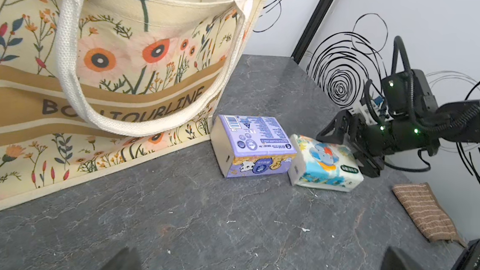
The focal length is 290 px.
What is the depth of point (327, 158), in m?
0.56
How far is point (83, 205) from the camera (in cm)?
37.0
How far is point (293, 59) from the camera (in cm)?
106.9
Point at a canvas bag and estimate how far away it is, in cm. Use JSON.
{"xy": [73, 68], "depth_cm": 22.5}
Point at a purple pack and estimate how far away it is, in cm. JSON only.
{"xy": [252, 146], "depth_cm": 49.7}
